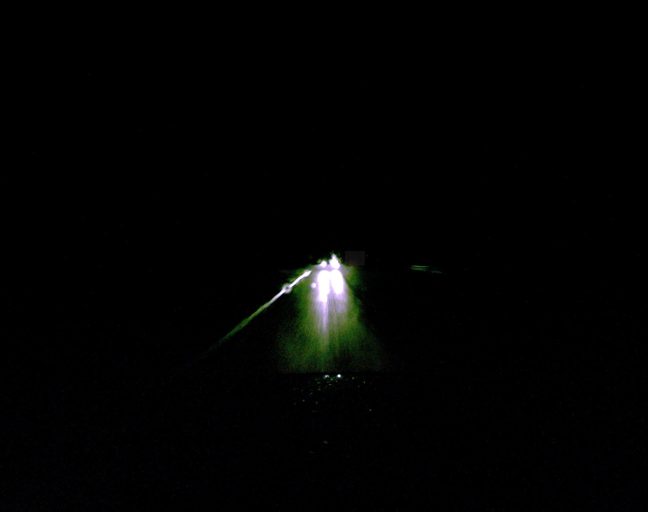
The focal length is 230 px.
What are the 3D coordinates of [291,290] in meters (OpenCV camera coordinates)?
(-1.70, 1.64, 11.55)

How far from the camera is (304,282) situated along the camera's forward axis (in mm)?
14838

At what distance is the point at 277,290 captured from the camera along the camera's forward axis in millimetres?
10107

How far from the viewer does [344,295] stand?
31.4 ft

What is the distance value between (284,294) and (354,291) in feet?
10.7

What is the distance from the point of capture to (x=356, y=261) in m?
40.7

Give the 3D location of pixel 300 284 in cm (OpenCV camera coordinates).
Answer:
(-150, 160, 1380)

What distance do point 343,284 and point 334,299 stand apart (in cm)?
441

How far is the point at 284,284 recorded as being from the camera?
12.4 metres

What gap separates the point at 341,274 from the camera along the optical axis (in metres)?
20.8

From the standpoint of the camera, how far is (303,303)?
8.33 m

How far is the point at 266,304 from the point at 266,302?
0.08m

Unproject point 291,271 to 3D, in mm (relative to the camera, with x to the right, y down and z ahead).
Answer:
(-3230, 1223, 21699)

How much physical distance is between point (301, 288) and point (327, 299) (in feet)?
11.3

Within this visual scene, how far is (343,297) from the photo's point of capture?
944 cm

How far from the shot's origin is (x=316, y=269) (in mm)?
30083
